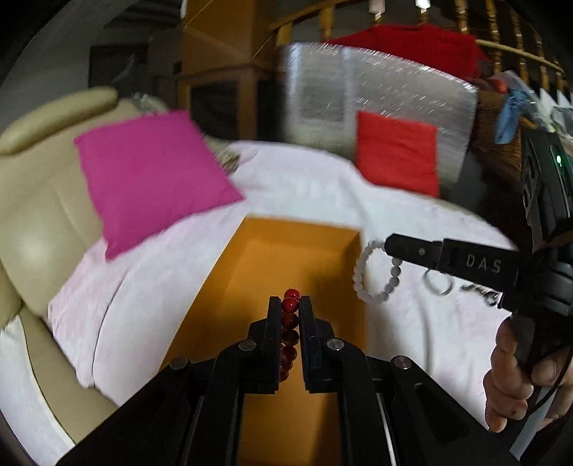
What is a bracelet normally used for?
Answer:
Wearing on the wrist
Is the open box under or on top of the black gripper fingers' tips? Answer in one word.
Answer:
Under
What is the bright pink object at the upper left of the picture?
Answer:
It is a cushion.
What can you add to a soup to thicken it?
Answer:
Cornflour mixed with water
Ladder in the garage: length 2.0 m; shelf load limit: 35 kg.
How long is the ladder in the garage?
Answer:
2.0 m
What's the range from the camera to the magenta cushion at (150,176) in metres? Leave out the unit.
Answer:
0.417
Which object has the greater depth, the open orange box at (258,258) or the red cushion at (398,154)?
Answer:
red cushion
